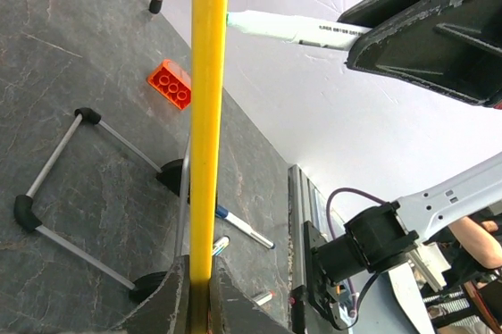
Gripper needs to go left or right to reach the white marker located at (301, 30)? Right.
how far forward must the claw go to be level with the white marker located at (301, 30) 6.8 cm.
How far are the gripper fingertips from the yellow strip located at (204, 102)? 7.9 cm.
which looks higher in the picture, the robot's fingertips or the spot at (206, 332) The robot's fingertips.
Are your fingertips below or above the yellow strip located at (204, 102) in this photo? Below.
